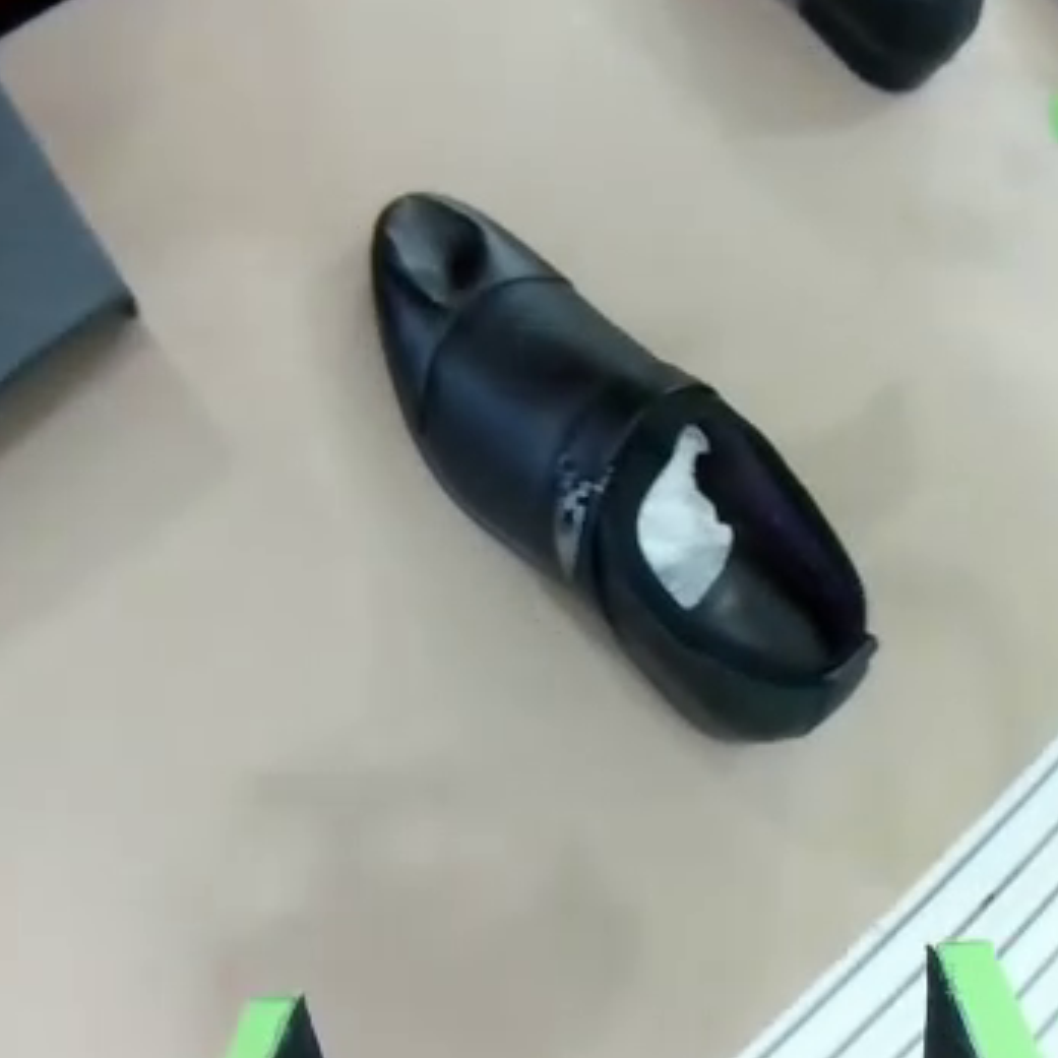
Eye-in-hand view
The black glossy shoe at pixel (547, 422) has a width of 93 mm.
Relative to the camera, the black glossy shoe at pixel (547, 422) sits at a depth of 399 mm.
